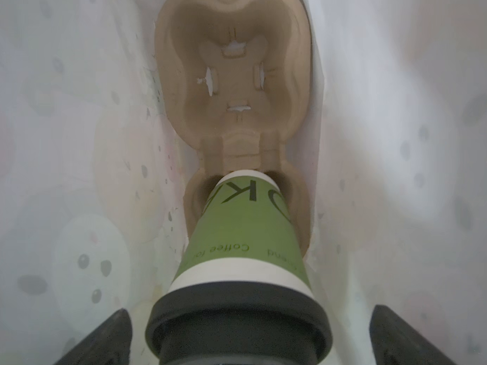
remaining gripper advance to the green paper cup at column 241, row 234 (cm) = 3.2
